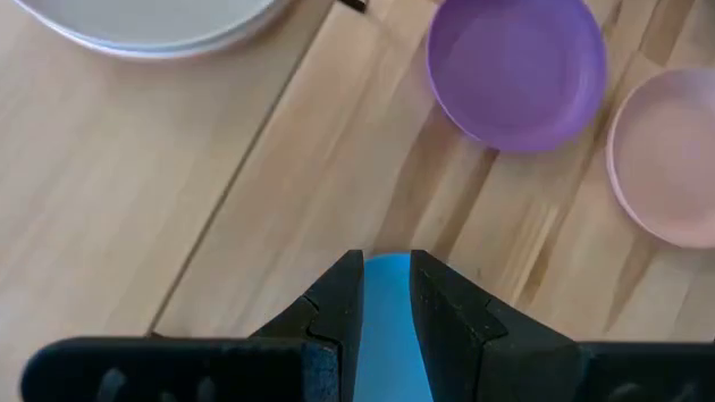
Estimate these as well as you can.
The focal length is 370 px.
[request] What is the depth value of the spot at pixel (207,147) in meters? Leave out the unit.
[reply] 0.22
[request] Tell me how far it is between the spot at pixel (649,338) and the spot at pixel (25,94). In meters, please. Leave out the unit.
[reply] 0.59
[request] How far does the spot at pixel (301,126) sit from the spot at pixel (555,30) in meters? Leave out the unit.
[reply] 0.30
[request] Identify the one closer to the camera: the spot at pixel (649,338) or the spot at pixel (70,225).
[reply] spot at pixel (70,225)
